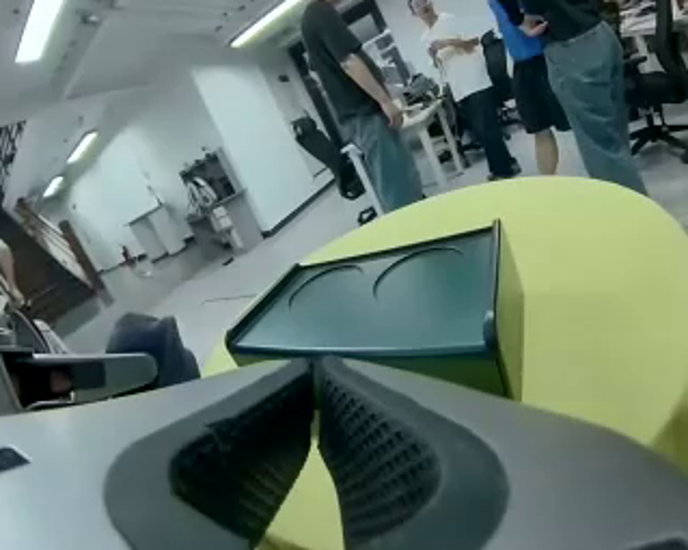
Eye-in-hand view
1. dist the point at x=617, y=225 to the point at x=244, y=294, in metres? Use a full sentence.
The point at x=244, y=294 lies at a distance from the point at x=617, y=225 of about 3.01m.
2. dist the point at x=337, y=205 to the point at x=259, y=182, in metres? Use a full sentence.
The point at x=259, y=182 lies at a distance from the point at x=337, y=205 of about 1.17m.
3. dist the point at x=615, y=231 to the point at x=104, y=67, in metres? Use a full sentence.
The point at x=104, y=67 lies at a distance from the point at x=615, y=231 of about 4.95m.
4. The point at x=617, y=225 closer than 0.13m to the lens?
No.
